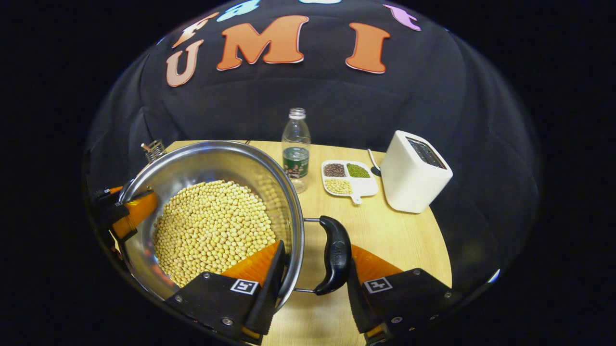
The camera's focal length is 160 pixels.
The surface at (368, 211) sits 13.3 in from the camera.
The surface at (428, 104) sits 17.9 in from the camera.
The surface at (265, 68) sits 16.5 in from the camera.
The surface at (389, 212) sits 13.2 in from the camera.
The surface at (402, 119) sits 21.4 in from the camera.
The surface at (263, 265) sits 3.4 in from the camera.
